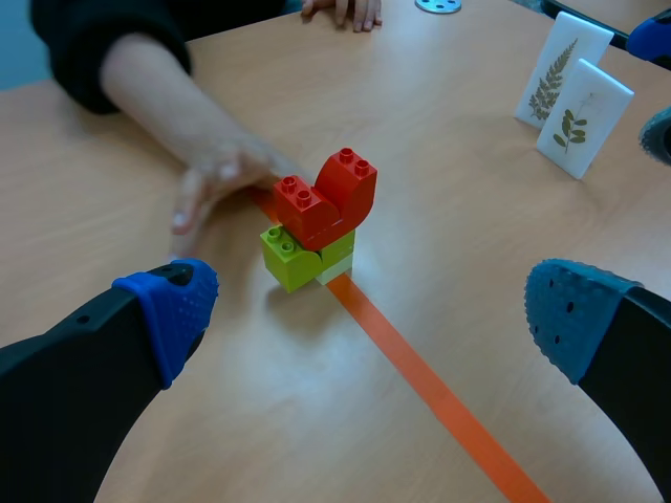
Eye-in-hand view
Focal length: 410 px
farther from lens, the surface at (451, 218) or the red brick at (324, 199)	the surface at (451, 218)
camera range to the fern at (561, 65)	42.5 cm
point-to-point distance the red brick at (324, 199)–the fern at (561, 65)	33.6 cm
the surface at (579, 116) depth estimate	40.0 cm
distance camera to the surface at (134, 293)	8.5 cm
